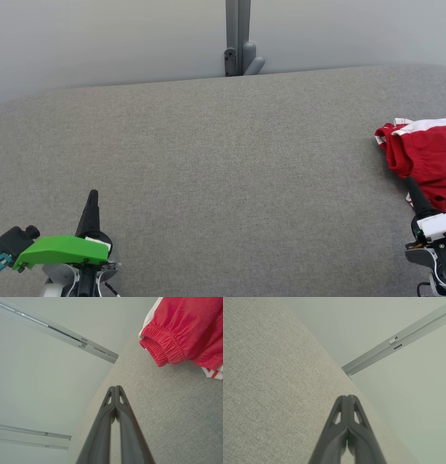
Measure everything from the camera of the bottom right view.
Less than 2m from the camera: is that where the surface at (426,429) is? Yes.
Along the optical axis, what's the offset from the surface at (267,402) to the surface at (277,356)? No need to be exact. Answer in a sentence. Subtracting the depth of the surface at (267,402) from that of the surface at (277,356) gives 0.06m.
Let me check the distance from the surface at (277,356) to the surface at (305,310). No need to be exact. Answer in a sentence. In the real scene, the surface at (277,356) and the surface at (305,310) are separated by 0.47m, point to point.
